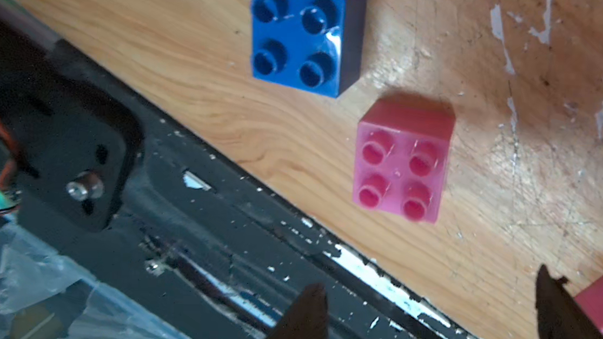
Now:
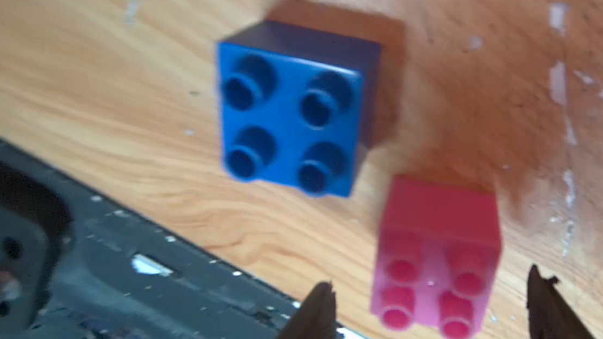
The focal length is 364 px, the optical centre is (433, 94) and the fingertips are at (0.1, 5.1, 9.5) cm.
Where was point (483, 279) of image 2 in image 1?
[432, 164]
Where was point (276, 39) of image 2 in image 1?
out of view
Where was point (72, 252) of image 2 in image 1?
[141, 165]
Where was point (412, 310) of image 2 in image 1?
[381, 192]
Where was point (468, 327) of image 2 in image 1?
[424, 209]
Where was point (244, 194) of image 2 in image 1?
[267, 115]
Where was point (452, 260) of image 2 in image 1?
[412, 151]
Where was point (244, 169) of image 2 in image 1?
[264, 68]
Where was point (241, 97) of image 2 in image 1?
[265, 14]
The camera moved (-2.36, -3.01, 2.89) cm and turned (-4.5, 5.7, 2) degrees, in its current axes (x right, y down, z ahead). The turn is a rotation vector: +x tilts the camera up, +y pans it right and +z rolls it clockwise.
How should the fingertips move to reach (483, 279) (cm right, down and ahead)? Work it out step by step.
In image 1: (432, 164)
Lens distortion: small
Without the rotation = (432, 164) rotated by (4.5, -5.7, -2) degrees = (398, 136)
Shift in y = 136 - 279 = -143 px
Pixels from centre = 136 - 94 = 42 px
Depth = (focal length * move down - pixels from centre * move ahead) / shift = (364 * (-3.01) - 42 * 2.89) / (-143) = (-1095.64 - 121.38) / (-143) = -1217.02 / (-143) = 8.5 cm
Right of the camera ≈ 1.2 cm
Down from the camera ≈ 4.0 cm
Offset = (right, down, depth) - fingertips = (1.2, 4.0, 8.5) - (0.1, 5.1, 9.5) = (1.1, -1.1, -1.0) cm
Is that point where the fingertips would close? maybe
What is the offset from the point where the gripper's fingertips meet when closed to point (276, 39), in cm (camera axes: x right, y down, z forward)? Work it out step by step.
In image 1: out of view, so can't triangulate
Estimated depth ≈ 8.3 cm
Right of the camera = (x - centre x) * depth / focal length = (276 - 433) * 8.3 / 364 = -3.6 cm
Down from the camera = (y - centre y) * depth / focal length = (39 - 94) * 8.3 / 364 = -1.3 cm
Offset = (right, down, depth) - fingertips = (-3.6, -1.3, 8.3) - (0.1, 5.1, 9.5) = (-3.7, -6.4, -1.2) cm
Is that point where the fingertips would close? no
